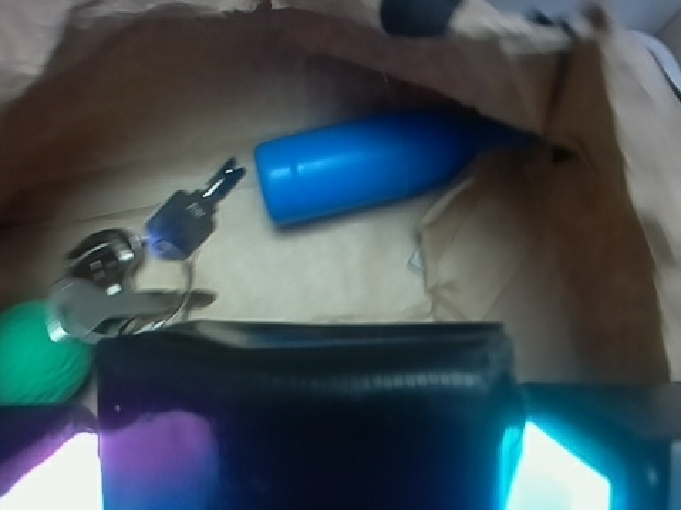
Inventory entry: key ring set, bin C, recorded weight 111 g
Camera distance of the blue bottle near [374, 166] (centimetres)? Format: JSON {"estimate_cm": 19}
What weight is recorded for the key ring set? The recorded weight is 111 g.
Estimate how far from the lens the green ball near [29, 353] is. Measure in centimetres. Format: JSON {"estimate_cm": 15}
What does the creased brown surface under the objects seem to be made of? Brown paper
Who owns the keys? I can't tell from the photo who owns the keys.
Looking at this photo, what's the depth of point [34, 385] (centimetres)? Format: JSON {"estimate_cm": 15}
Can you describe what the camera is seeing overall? The camera looks down at a creased brown paper surface that holds a bunch of keys, a blue bottle-shaped object with a tapered end, and a round green object. Dark gripper parts with bright white and cyan glows fill the bottom of the view.
